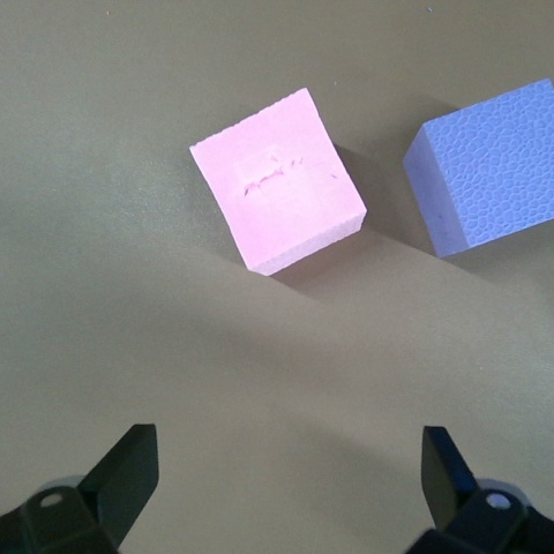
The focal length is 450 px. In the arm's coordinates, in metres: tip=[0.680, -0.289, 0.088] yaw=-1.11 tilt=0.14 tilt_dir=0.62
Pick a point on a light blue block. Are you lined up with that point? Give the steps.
Light blue block: at (494, 167)
Going straight down, the gripper lands at: (304, 398)
Gap right in the image ≈ 0.090 m
Gap up in the image ≈ 0.112 m
Image right, in the arm's axes = (cos(yaw), sin(yaw)) = (cos(-1.11), sin(-1.11)) = (0.445, -0.896)
Image up, in the arm's axes = (-sin(yaw), cos(yaw)) = (0.896, 0.445)
Move = gap right × image right + gap up × image up = 0.090 × (0.445, -0.896) + 0.112 × (0.896, 0.445) = (0.140, -0.031) m
New position = tip + move = (0.680, -0.289) + (0.140, -0.031) = (0.820, -0.320) m
Distance to move = √(0.140² + (-0.031)²) = 0.143 m
Lined up (within 0.02 m)? 0.143 ≥ 0.02, so no
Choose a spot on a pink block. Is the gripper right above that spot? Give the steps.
Pink block: at (282, 185)
Going straight down, the gripper lands at: (304, 398)
Gap right in the image ≈ -0.004 m
Gap up in the image ≈ 0.107 m
Image right, in the arm's axes = (cos(yaw), sin(yaw)) = (cos(-1.11), sin(-1.11)) = (0.445, -0.896)
Image up, in the arm's axes = (-sin(yaw), cos(yaw)) = (0.896, 0.445)
Move = gap right × image right + gap up × image up = -0.004 × (0.445, -0.896) + 0.107 × (0.896, 0.445) = (0.094, 0.051) m
New position = tip + move = (0.680, -0.289) + (0.094, 0.051) = (0.774, -0.238) m
Distance to move = √(0.094² + 0.051²) = 0.107 m
Lined up (within 0.02 m)? 0.107 ≥ 0.02, so no
